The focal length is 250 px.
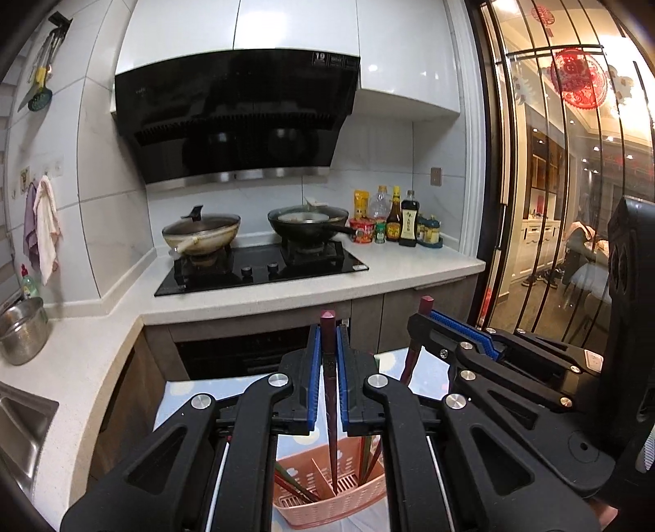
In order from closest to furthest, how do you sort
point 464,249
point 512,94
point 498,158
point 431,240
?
point 512,94, point 498,158, point 464,249, point 431,240

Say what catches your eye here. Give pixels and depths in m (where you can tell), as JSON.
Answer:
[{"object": "steel pot", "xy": [21, 332]}, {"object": "glass door", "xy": [553, 205]}, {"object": "dark red chopstick", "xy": [330, 409]}, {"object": "white counter", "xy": [409, 274], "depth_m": 0.855}, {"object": "pink slotted utensil basket", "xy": [340, 501]}]

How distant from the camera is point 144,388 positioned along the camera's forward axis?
51.6 cm

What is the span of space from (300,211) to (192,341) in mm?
606

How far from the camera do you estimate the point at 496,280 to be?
92.7 cm

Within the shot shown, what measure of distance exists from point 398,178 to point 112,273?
1.434 metres

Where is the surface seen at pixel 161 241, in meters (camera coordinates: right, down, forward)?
(-0.833, -0.121, 1.056)

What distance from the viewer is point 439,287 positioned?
914 millimetres

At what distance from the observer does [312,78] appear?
69.4 cm

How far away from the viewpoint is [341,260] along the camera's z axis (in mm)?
959

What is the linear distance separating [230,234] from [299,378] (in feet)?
2.832

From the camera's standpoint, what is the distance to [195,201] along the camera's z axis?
104.6 cm

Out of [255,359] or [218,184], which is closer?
[255,359]

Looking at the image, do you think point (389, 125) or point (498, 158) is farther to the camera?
point (389, 125)

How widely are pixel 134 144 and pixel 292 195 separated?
2.599 ft

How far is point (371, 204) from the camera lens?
4.323 ft

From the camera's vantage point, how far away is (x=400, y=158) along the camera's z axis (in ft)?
4.273

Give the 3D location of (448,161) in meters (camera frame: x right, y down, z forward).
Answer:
(0.589, -0.510, 1.057)
